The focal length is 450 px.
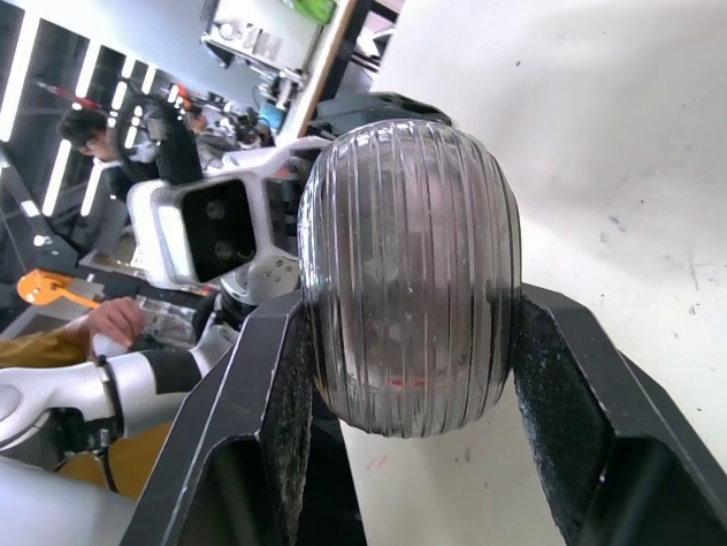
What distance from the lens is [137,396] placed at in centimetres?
35.9

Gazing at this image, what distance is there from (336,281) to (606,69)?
0.800 ft

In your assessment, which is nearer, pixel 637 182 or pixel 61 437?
pixel 637 182

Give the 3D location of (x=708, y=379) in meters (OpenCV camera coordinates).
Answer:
(0.119, 0.037, 0.154)

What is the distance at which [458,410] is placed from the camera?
0.100m

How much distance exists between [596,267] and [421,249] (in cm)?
16.5

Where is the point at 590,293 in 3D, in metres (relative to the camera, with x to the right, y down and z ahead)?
(0.107, 0.009, 0.210)

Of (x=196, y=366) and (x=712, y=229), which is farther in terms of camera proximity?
(x=196, y=366)

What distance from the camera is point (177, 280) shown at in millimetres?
181

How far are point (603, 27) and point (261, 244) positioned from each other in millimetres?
234

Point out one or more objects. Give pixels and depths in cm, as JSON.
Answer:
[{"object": "ribbed lid", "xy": [408, 273], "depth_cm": 8.0}]

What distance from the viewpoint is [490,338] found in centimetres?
8.4

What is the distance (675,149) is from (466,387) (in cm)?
17.0

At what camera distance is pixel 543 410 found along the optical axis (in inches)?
2.91

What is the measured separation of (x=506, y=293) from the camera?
3.30 inches

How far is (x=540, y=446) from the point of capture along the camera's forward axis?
3.04 inches

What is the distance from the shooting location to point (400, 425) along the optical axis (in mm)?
100

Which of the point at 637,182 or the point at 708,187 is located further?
the point at 637,182
